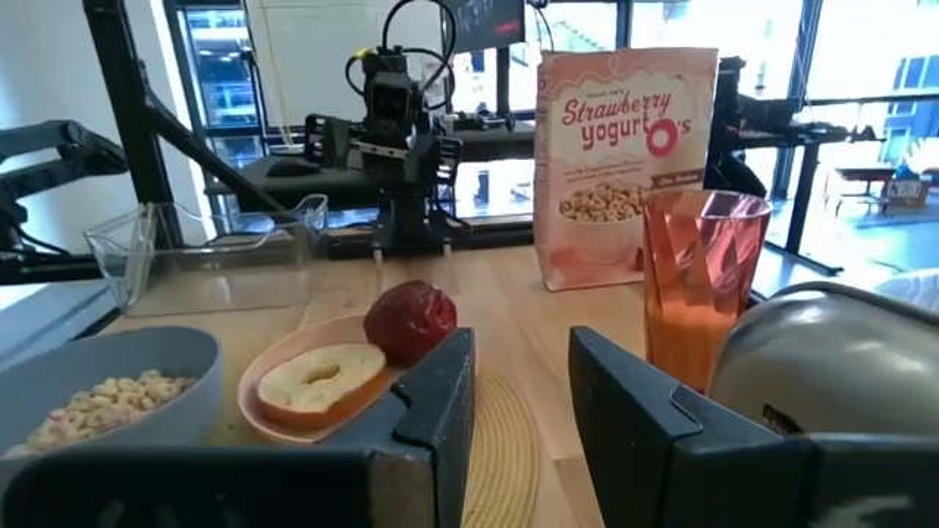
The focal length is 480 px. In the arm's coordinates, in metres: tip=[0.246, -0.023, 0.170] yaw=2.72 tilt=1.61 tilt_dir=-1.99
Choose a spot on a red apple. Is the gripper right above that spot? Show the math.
Red apple: pixel (413, 314)
Where the gripper would land: below the image
Error right in the image ~ -0.071 m
Error up in the image ~ 0.283 m
Image right, in the arm's axes = (cos(yaw), sin(yaw)) = (cos(2.72), sin(2.72)) = (-0.912, 0.409)
Image up, in the arm's axes = (-sin(yaw), cos(yaw)) = (-0.409, -0.912)
Move = error right * image right + error up * image up = -0.071 * (-0.912, 0.409) + 0.283 * (-0.409, -0.912) = (-0.051, -0.287) m
Target = tip + move = (0.246, -0.023) + (-0.051, -0.287) = (0.195, -0.310) m
Distance to move = sqrt((-0.051)**2 + (-0.287)**2) = 0.291 m
Lined up (within 0.02 m)? 0.291 >= 0.02, so no
